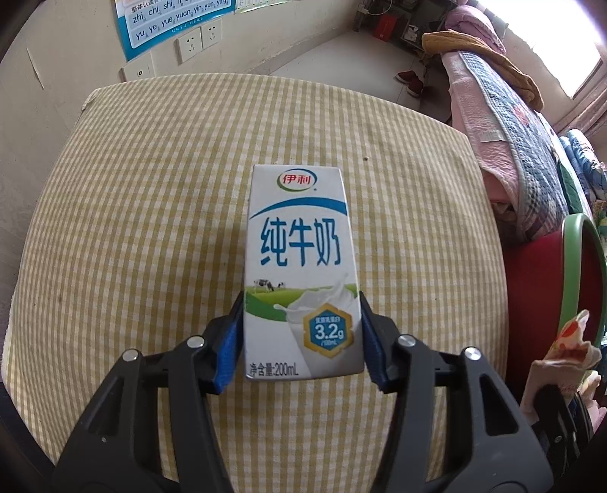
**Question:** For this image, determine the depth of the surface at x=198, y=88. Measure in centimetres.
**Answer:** About 20.3 centimetres.

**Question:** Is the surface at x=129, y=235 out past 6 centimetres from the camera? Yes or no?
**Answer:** yes

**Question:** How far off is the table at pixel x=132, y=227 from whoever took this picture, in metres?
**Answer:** It's about 0.144 metres away.

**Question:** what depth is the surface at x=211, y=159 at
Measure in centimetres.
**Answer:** Looks like 17.4 centimetres.

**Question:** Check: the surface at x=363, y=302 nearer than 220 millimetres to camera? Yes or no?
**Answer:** yes

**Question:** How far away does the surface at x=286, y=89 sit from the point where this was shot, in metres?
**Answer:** Looks like 0.220 metres.

